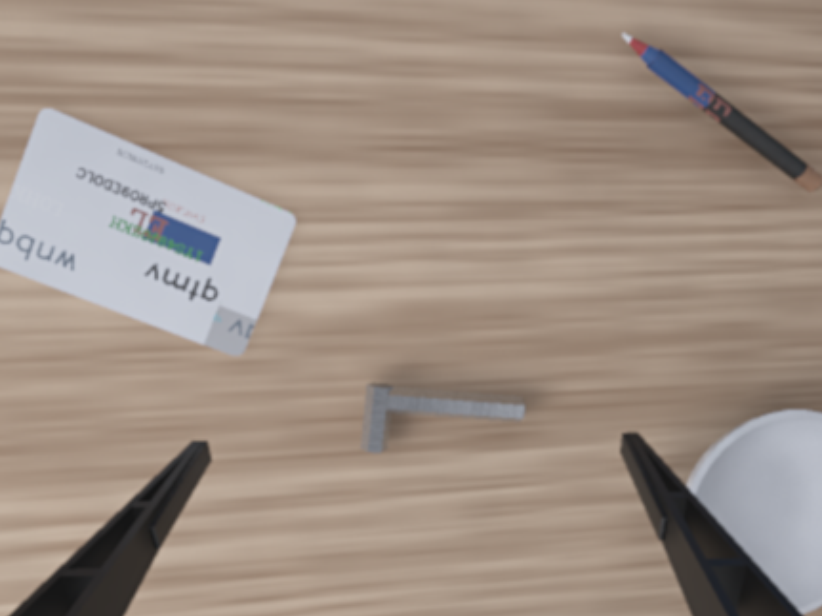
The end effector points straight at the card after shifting 9.5 cm to the left and 3.5 cm up.
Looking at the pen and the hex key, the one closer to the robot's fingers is the hex key.
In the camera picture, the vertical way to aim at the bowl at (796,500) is down.
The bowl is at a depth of 25.9 cm.
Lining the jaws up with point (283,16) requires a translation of 4.6 cm to the left and 10.1 cm up.
